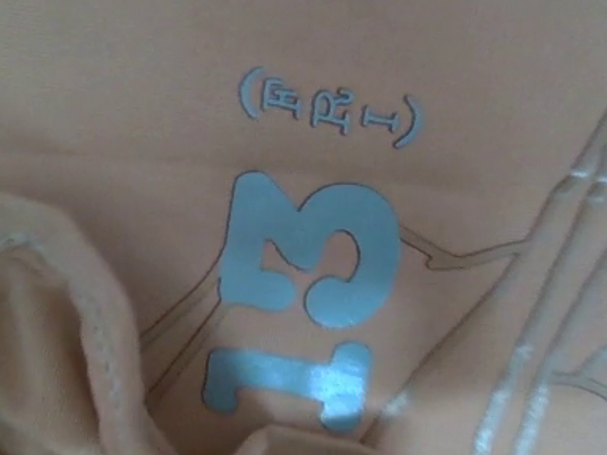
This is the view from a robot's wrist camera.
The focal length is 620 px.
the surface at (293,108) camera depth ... 0.094 meters
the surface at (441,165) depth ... 0.094 meters
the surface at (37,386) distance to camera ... 0.097 meters
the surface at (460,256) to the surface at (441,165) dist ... 0.015 meters
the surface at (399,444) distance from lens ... 0.109 meters
